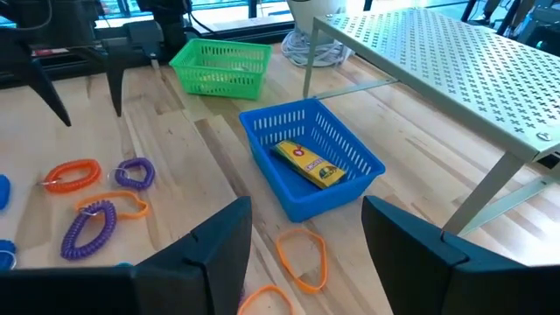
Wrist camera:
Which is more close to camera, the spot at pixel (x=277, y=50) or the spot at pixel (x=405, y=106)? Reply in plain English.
The spot at pixel (x=405, y=106), by the look of it.
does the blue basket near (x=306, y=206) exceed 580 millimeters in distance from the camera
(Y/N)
N
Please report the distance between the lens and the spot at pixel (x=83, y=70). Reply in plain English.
506 millimeters, roughly.
